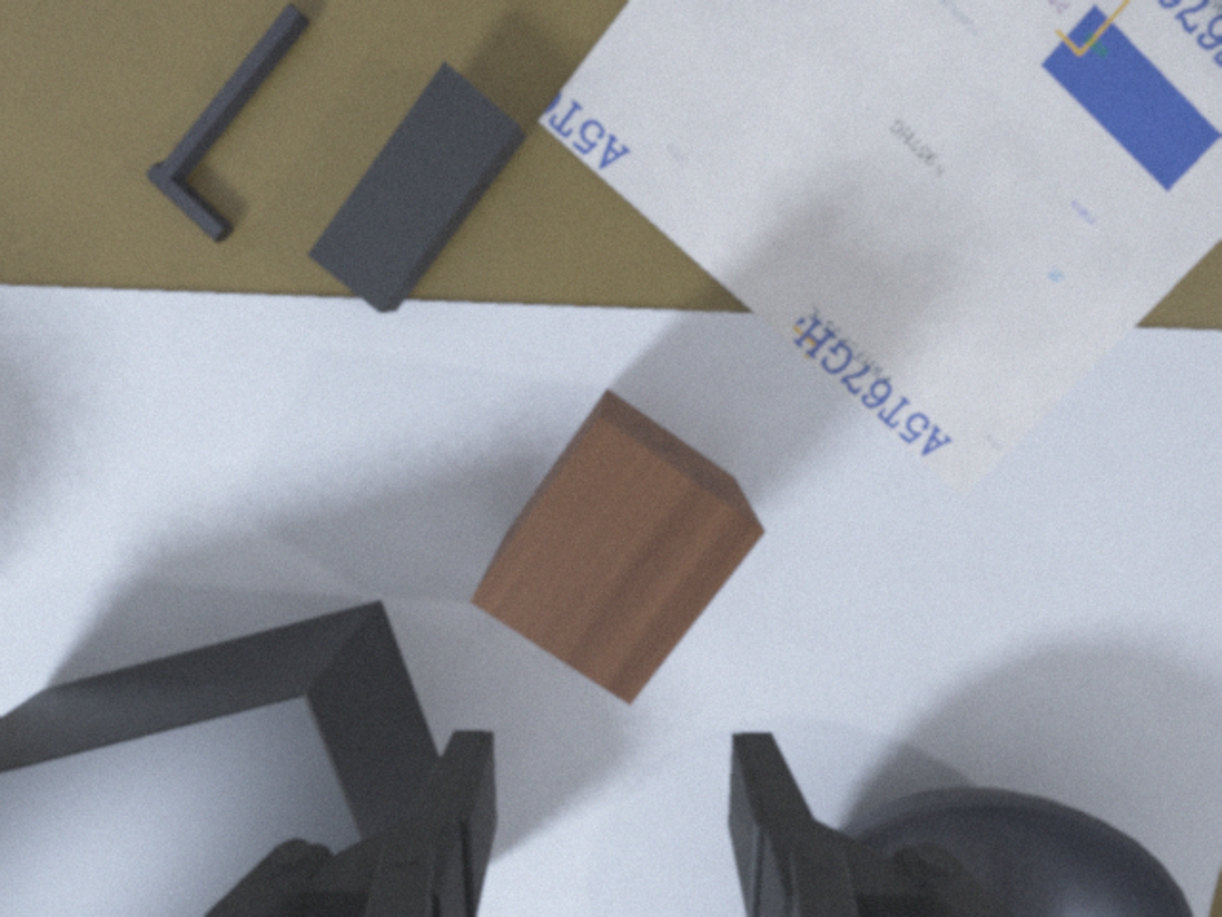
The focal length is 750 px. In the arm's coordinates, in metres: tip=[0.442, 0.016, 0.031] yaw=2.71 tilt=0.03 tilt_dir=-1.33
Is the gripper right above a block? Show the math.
Block: at (619, 549)
Spot straight below the gripper: (620, 578)
Gap right in the picture ≈ 0.000 m
Gap up in the picture ≈ 0.009 m
Picture right, in the arm's axes = (cos(yaw), sin(yaw)) = (cos(2.71), sin(2.71)) = (-0.908, 0.418)
Picture up, in the arm's axes = (-sin(yaw), cos(yaw)) = (-0.418, -0.908)
Move = gap right × picture right + gap up × picture up = 0.000 × (-0.908, 0.418) + 0.009 × (-0.418, -0.908) = (-0.004, -0.008) m
New position = tip + move = (0.442, 0.016) + (-0.004, -0.008) = (0.438, 0.008) m
Length of the move = √((-0.004)² + (-0.008)²) = 0.009 m
Lined up (within 0.02 m)? 0.009 < 0.02, so yes
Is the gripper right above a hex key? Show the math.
Hex key: at (216, 123)
Spot straight below the gripper: (620, 578)
Gap right in the picture ≈ -0.142 m
Gap up in the picture ≈ 0.141 m
Picture right, in the arm's axes = (cos(yaw), sin(yaw)) = (cos(2.71), sin(2.71)) = (-0.908, 0.418)
Picture up, in the arm's axes = (-sin(yaw), cos(yaw)) = (-0.418, -0.908)
Move = gap right × picture right + gap up × picture up = -0.142 × (-0.908, 0.418) + 0.141 × (-0.418, -0.908) = (0.070, -0.187) m
New position = tip + move = (0.442, 0.016) + (0.070, -0.187) = (0.512, -0.171) m
Length of the move = √(0.070² + (-0.187)²) = 0.200 m
Lined up (within 0.02 m)? 0.200 ≥ 0.02, so no
